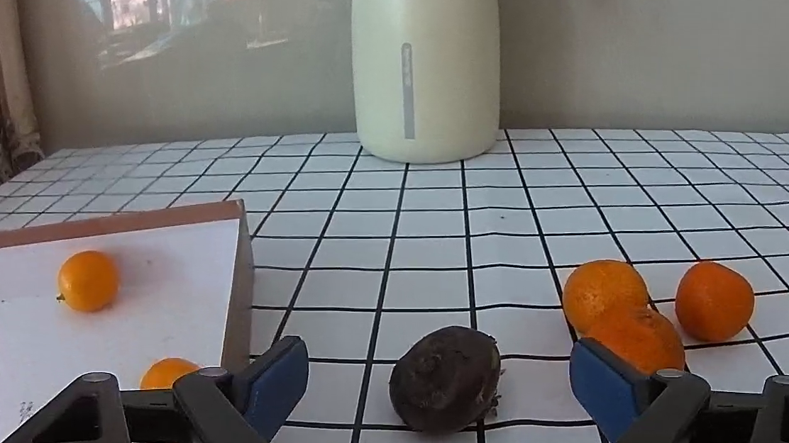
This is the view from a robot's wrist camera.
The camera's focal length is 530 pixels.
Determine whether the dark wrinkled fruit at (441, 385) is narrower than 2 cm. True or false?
False

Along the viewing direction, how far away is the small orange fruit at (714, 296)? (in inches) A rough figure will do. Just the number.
8

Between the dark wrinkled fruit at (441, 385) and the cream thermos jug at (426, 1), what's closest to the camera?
dark wrinkled fruit

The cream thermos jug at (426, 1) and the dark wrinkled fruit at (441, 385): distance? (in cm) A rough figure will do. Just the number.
32

